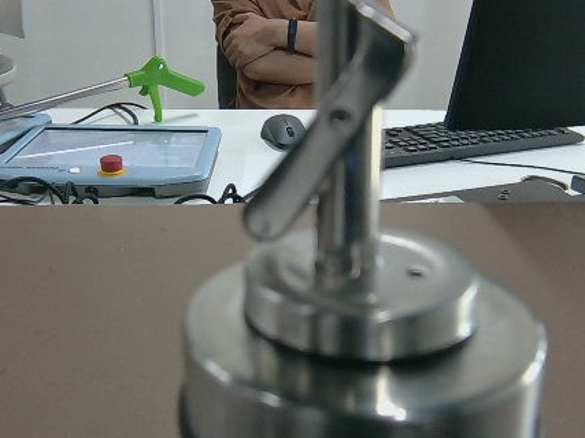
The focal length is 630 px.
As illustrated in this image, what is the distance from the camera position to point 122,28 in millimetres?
2329

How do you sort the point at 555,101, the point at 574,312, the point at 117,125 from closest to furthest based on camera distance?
the point at 574,312 < the point at 555,101 < the point at 117,125

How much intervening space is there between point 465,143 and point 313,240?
90.3 cm

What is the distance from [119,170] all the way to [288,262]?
26.78 inches

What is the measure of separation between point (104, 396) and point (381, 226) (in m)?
0.29

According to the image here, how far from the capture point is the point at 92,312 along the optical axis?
41.7 cm

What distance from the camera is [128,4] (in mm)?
2300

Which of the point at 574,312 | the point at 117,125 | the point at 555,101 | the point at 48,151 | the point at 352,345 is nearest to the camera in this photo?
the point at 352,345

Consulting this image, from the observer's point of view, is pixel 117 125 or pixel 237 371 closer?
pixel 237 371

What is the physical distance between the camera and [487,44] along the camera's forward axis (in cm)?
64.7

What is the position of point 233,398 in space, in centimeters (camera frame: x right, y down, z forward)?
(-1.5, 4.6, 16.3)

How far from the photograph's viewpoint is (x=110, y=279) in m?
0.45

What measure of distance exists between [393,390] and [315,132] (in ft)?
0.23

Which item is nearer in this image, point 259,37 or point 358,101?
point 358,101

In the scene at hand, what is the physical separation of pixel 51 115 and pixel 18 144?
0.641 ft

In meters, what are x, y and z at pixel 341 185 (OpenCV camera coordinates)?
(0.013, -0.009, 0.172)

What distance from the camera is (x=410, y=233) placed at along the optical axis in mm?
544

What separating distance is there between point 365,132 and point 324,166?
0.55 inches

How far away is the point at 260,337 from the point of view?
176mm

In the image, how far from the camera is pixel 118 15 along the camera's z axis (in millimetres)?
2311

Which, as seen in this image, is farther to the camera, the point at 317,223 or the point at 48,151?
the point at 48,151

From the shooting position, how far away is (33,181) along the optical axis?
2.654 feet

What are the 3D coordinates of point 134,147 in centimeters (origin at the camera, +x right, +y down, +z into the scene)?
(-23.7, -10.8, 94.6)
